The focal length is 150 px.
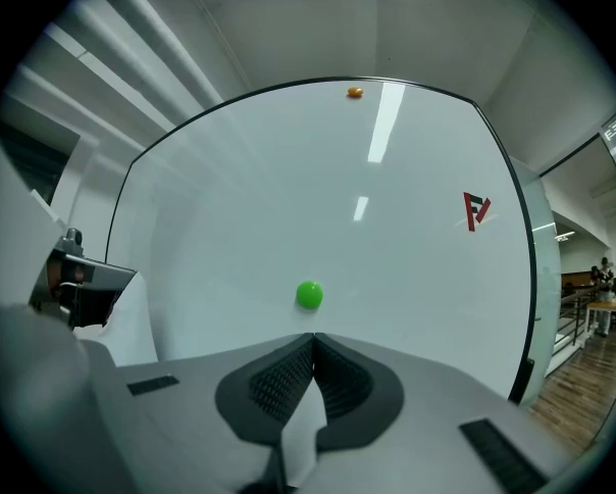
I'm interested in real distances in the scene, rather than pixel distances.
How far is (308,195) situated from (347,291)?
0.419 feet

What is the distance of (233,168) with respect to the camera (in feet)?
0.762

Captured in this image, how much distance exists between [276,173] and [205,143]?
0.224m

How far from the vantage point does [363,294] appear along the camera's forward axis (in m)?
0.159

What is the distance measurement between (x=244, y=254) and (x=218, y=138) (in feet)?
0.879

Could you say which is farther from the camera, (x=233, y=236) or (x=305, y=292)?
(x=233, y=236)

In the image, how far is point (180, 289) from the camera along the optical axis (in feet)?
0.688

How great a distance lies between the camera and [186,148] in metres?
0.286

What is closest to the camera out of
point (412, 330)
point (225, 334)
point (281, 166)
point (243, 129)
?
point (412, 330)

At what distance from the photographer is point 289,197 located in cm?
19.9

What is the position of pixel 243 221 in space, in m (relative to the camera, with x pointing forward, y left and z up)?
(0.206, 0.090, 0.035)

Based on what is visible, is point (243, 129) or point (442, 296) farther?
point (243, 129)

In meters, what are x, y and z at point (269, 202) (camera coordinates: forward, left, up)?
(0.204, 0.052, 0.061)

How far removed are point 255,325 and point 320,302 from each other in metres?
0.089

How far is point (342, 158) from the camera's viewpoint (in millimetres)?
197

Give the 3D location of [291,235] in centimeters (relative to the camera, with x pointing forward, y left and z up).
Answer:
(18.8, 2.1, 1.4)

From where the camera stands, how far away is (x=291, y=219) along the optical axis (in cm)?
19.2

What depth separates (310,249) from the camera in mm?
180

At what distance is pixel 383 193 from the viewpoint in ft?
0.579

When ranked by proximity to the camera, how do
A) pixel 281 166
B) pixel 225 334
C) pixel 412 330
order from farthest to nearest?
pixel 281 166, pixel 225 334, pixel 412 330

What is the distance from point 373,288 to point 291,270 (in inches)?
3.81

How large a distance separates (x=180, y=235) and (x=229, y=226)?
117 millimetres

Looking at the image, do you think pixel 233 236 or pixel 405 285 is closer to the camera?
pixel 405 285
